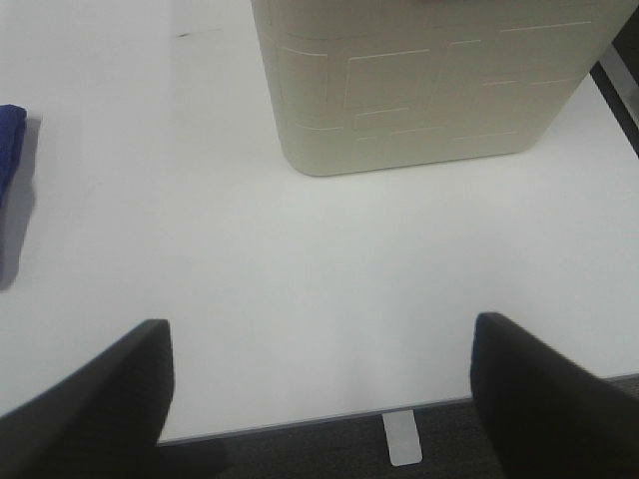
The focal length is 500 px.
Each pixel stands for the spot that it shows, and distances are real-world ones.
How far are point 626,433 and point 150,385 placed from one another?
0.277ft

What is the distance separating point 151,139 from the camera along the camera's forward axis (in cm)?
41.2

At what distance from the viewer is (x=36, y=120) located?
0.416 metres

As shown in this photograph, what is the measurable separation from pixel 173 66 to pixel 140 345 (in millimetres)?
399

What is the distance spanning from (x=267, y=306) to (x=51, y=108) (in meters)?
0.256

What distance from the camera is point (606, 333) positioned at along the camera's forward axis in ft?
1.136

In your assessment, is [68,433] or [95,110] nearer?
[68,433]

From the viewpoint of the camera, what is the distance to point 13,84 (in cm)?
43.4

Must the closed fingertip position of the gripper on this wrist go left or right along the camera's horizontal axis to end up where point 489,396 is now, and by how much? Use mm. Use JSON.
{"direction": "right", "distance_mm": 37}

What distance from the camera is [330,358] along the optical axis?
33.1 cm

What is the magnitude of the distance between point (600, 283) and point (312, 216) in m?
0.215

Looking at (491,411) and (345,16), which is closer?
(491,411)

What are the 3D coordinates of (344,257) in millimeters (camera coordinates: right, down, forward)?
(19, 26, 367)

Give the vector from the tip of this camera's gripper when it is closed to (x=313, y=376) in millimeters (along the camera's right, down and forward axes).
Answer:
(-5, 69, 205)

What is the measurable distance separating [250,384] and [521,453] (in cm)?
24.6

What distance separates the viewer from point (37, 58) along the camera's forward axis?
44.9 cm

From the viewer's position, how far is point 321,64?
11.00 inches

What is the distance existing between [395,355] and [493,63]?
19.4cm

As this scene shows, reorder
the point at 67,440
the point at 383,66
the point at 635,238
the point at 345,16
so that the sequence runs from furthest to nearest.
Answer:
the point at 635,238 > the point at 383,66 > the point at 345,16 > the point at 67,440

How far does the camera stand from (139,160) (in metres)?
0.402

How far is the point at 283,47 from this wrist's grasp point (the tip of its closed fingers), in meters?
0.199

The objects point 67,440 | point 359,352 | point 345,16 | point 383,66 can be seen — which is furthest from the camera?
point 359,352

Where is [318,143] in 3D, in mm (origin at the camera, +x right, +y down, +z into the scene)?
(-1, -56, 351)

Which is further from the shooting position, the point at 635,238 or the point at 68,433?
the point at 635,238

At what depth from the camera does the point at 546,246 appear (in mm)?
377

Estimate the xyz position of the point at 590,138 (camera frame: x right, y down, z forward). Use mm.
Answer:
(230, -72, 429)

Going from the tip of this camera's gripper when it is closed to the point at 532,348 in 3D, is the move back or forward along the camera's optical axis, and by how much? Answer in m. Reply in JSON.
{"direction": "back", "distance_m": 0.023}
